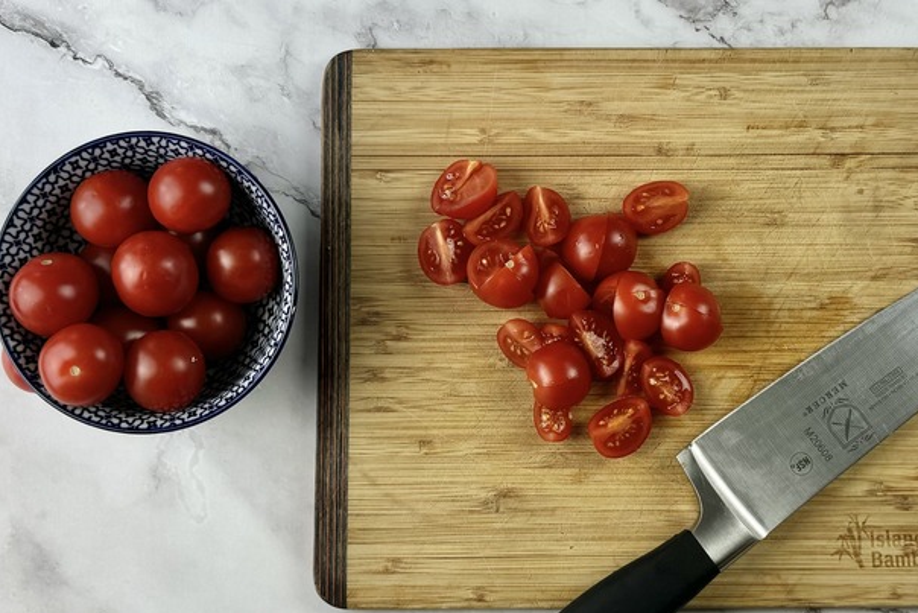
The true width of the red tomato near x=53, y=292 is 3.6 centimetres.
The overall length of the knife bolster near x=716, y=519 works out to 5.1 centimetres.
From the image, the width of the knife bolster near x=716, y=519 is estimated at 1.9 centimetres.
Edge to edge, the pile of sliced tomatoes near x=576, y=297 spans 14.5 centimetres.
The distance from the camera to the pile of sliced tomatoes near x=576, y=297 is 56.4 centimetres.
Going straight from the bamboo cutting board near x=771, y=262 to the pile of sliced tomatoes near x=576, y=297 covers 8.8 centimetres.
